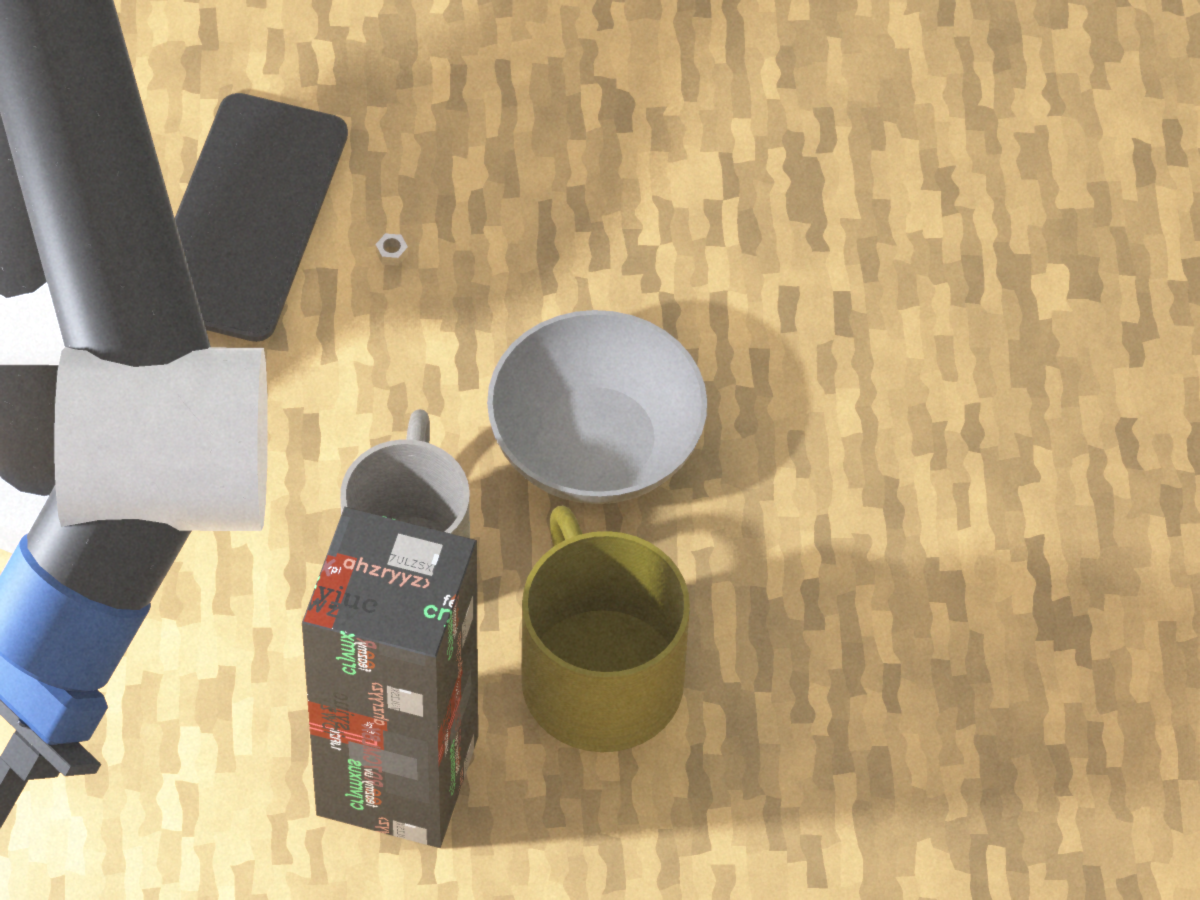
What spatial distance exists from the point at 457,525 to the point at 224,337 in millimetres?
232

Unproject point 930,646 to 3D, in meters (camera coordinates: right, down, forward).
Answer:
(0.181, 0.107, 2.456)

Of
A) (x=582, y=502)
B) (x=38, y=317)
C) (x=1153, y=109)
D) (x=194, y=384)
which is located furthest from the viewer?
(x=1153, y=109)

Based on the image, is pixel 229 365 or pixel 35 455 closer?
pixel 229 365

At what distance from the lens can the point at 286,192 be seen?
259.5 cm

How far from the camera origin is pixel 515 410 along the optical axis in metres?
2.512

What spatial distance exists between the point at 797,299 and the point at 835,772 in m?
0.305

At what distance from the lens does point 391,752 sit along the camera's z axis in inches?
90.80

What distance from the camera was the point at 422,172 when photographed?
2614 mm

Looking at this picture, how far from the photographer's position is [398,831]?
2382 mm

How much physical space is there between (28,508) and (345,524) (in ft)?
0.905

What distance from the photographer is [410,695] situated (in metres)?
2.248

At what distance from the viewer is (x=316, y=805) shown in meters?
2.383

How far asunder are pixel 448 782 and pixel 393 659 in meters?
0.152

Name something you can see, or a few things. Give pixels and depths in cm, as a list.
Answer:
- phone (255, 208): 258.9 cm
- nut (390, 242): 258.3 cm

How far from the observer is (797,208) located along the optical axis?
2.606 metres

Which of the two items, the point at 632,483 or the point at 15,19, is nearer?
the point at 15,19

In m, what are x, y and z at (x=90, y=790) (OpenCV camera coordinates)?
(-0.272, 0.182, 2.400)
